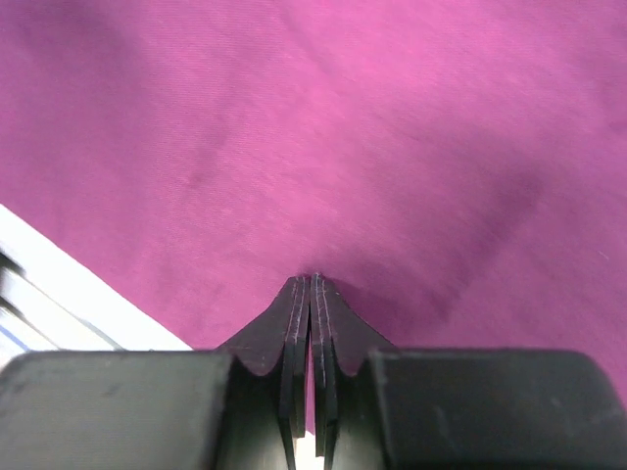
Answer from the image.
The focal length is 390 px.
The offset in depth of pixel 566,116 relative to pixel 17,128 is -2.8 inches.
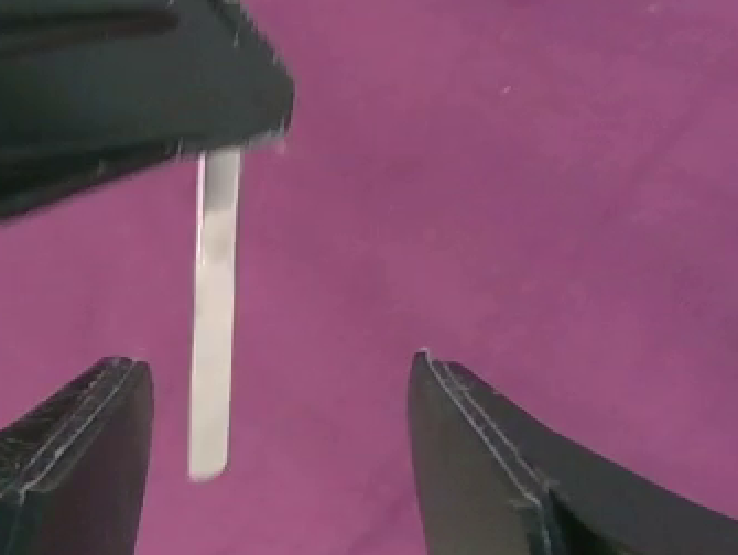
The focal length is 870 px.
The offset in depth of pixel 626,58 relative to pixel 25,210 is 8.4 inches.
